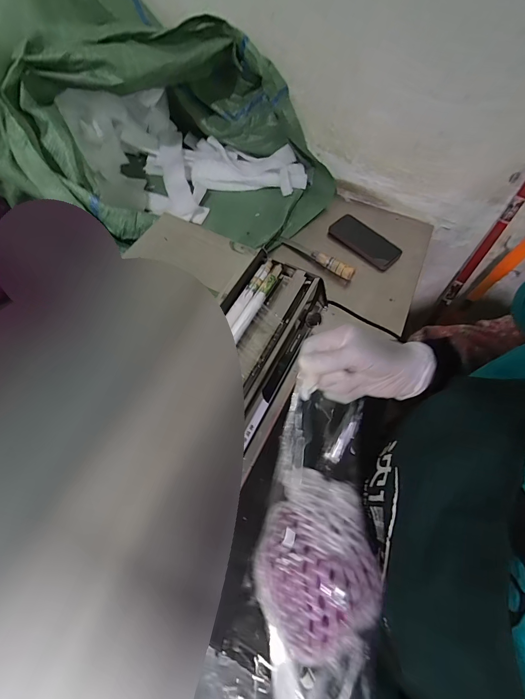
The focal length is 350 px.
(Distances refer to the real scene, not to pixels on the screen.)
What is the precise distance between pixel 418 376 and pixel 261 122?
68.6 cm

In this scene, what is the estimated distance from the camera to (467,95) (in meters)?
0.610

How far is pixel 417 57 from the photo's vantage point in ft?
1.845

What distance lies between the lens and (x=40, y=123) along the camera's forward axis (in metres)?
0.534

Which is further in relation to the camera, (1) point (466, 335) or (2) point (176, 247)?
(2) point (176, 247)

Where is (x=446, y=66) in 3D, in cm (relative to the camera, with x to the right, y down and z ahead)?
(30.1, -46.5, 56.6)

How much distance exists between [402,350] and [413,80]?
55.5 cm

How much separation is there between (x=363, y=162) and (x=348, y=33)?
25.3cm

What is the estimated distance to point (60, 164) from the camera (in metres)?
0.545

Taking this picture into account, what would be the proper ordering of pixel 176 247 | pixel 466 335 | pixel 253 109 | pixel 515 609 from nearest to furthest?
pixel 515 609, pixel 466 335, pixel 176 247, pixel 253 109

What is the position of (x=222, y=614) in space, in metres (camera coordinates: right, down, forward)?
(-0.041, 0.270, 0.351)

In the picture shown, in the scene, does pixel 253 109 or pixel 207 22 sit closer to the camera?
pixel 207 22

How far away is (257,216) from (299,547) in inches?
26.59

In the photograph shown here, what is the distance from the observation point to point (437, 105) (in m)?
0.647

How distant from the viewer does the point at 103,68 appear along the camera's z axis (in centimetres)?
56.0

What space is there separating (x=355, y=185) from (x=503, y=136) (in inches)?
11.64

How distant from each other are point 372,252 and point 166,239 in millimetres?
442

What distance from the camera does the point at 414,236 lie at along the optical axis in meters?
0.779

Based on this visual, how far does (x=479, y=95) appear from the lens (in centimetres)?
61.6

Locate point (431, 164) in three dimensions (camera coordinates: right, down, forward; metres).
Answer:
(0.360, -0.395, 0.735)

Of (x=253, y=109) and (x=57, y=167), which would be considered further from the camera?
(x=253, y=109)

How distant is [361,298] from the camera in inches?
28.30

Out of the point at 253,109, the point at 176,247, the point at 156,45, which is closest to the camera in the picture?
the point at 176,247
